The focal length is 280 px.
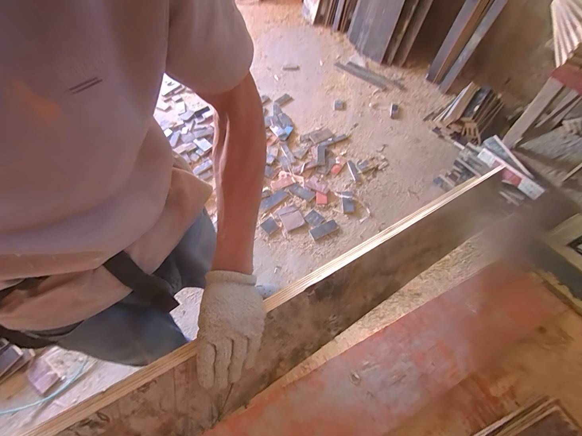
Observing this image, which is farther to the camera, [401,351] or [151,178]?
[401,351]

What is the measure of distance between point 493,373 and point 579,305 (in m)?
0.266

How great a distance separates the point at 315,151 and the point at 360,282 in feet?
4.743

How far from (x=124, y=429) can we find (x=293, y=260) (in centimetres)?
113.3

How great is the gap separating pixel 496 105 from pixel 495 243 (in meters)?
1.287

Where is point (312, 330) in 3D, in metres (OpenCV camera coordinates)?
(0.036, 0.190, 0.469)

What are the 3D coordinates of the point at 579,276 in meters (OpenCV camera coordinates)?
(0.678, 0.137, 0.653)

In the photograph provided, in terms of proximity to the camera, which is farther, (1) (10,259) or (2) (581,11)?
(2) (581,11)

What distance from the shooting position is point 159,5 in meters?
0.190

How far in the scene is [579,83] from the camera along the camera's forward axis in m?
1.150

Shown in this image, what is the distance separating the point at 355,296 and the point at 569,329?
50.0 centimetres

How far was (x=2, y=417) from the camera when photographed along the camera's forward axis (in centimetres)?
114.7

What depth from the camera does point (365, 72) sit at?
217.2cm

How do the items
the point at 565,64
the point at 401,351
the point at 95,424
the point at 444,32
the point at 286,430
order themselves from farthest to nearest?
the point at 444,32, the point at 565,64, the point at 401,351, the point at 286,430, the point at 95,424

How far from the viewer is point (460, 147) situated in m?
1.679

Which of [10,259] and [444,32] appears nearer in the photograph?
[10,259]

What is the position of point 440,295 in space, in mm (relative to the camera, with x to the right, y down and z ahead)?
(353, 183, 657)

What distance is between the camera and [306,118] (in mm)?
2039

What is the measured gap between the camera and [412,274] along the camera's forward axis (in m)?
0.595

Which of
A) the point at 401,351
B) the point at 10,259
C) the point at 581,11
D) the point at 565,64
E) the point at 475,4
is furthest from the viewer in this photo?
the point at 475,4

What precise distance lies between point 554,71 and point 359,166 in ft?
3.117

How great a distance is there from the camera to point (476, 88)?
5.714 ft

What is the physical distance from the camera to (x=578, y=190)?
143.3 cm
